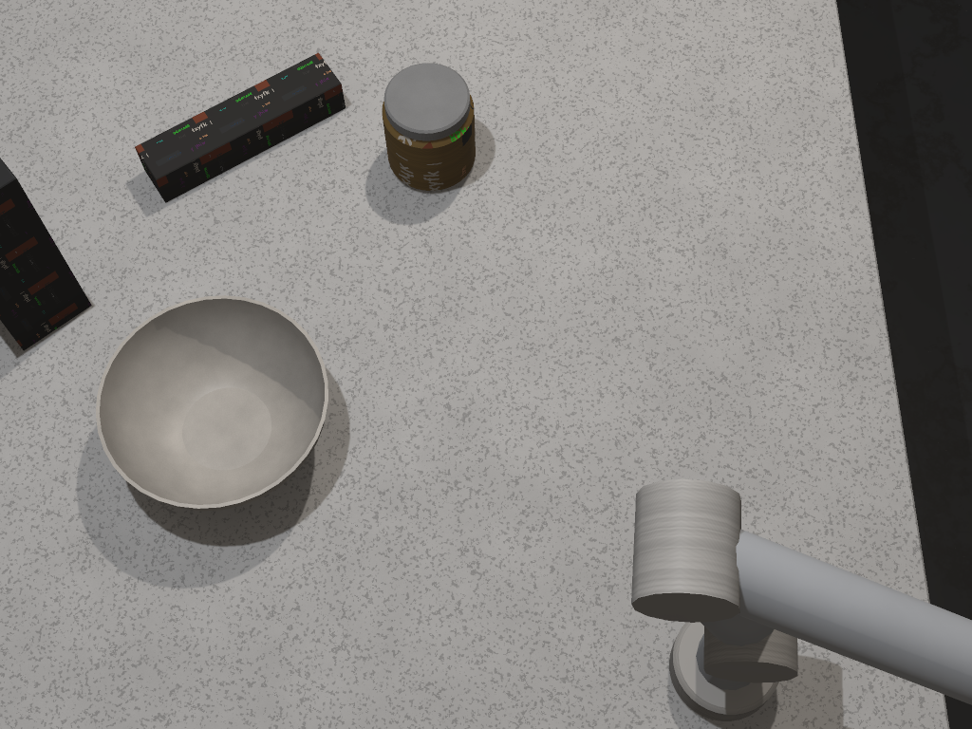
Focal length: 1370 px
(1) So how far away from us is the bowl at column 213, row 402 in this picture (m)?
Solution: 1.17
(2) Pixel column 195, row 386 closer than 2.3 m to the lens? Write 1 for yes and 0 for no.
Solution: 1
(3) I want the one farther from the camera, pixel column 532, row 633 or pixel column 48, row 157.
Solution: pixel column 48, row 157
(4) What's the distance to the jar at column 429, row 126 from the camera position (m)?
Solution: 1.18
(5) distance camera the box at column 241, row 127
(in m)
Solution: 1.25
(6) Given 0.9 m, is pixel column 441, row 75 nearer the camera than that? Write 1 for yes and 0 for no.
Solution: 0
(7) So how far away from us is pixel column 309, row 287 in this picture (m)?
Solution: 1.22
